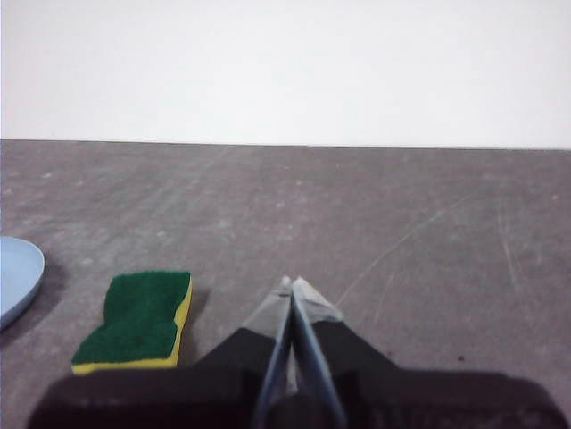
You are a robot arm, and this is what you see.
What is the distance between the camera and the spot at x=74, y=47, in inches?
Estimated at 30.0in.
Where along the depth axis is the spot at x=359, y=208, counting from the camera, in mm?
I'd estimate 534mm.
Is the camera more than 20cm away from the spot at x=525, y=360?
yes
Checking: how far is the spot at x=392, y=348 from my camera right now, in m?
0.316m from the camera.
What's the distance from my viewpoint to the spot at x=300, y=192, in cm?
Roughly 58.3cm from the viewpoint.
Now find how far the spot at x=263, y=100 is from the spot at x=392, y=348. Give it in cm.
56.2cm
